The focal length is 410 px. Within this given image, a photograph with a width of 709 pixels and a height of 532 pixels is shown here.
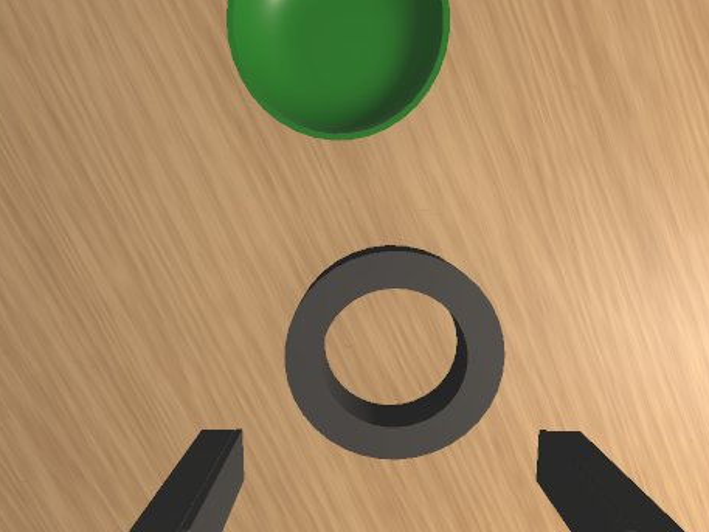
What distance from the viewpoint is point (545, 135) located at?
21.8 cm

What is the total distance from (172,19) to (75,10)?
0.05 meters

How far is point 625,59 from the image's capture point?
0.21 metres

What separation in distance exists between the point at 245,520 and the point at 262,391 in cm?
8.7

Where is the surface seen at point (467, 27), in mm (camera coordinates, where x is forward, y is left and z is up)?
(209, -57, 121)

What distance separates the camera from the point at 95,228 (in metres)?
0.23

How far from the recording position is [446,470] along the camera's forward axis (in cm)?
25.1

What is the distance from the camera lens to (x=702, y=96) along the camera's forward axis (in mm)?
214

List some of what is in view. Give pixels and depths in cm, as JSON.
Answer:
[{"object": "bowl", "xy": [338, 53], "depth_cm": 20.8}]

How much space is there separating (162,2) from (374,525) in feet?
1.04

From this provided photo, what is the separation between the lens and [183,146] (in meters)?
0.22

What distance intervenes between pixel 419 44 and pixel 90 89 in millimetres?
170

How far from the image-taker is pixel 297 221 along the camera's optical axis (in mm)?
226

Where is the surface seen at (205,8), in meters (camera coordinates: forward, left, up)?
(0.209, 0.075, 0.129)

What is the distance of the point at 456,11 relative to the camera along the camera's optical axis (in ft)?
0.68
